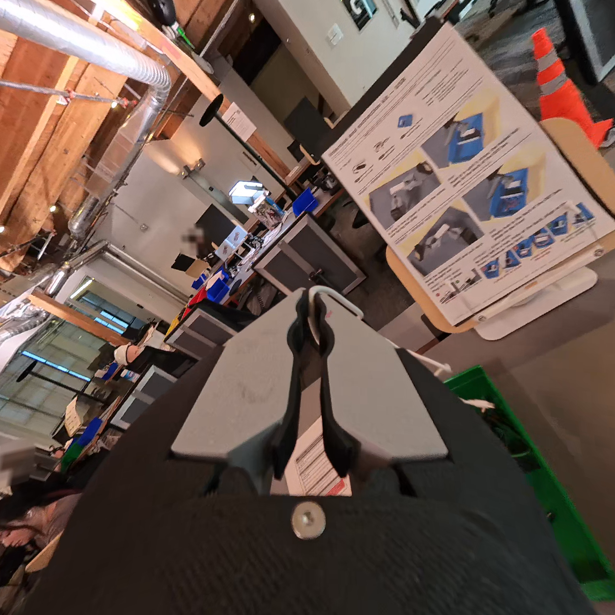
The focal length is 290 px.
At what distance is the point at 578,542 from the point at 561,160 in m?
0.553

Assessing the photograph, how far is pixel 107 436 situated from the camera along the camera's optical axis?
3600 millimetres

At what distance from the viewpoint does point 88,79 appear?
4017mm

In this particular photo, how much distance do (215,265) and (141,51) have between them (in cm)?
300.4

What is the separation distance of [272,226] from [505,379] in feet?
8.716

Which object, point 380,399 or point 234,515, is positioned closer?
point 234,515

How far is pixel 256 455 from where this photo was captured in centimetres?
6.6

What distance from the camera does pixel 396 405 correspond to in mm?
74

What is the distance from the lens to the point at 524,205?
48.5cm

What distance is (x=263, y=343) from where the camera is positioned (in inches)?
3.78

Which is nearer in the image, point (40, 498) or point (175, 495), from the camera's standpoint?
point (175, 495)

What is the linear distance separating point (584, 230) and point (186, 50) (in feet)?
18.659

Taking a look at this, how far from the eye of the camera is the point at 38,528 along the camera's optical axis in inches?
58.49

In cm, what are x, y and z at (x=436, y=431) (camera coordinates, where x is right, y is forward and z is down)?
(3.1, 6.7, 3.0)

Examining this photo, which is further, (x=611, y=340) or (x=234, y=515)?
(x=611, y=340)

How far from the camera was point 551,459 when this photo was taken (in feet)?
1.403

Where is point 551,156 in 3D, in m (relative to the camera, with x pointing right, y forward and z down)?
(0.388, 0.461, -0.237)

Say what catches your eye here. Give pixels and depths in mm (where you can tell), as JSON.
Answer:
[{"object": "white cable", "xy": [343, 301]}, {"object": "desk", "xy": [576, 377], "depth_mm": 468}, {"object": "green bin", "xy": [547, 488], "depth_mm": 409}]
